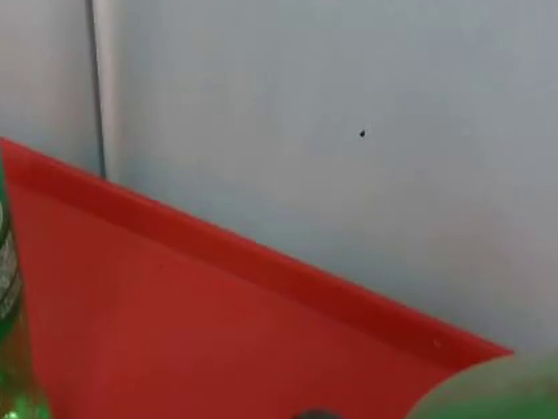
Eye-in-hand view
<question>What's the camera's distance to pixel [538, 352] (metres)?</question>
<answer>0.307 m</answer>
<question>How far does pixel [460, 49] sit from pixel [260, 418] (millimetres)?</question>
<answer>144 mm</answer>
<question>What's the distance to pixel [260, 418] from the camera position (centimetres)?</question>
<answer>29.5 cm</answer>
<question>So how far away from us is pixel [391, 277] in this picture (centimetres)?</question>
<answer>32.7 cm</answer>
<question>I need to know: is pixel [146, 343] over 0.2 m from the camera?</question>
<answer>yes</answer>
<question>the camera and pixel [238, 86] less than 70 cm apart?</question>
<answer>yes</answer>
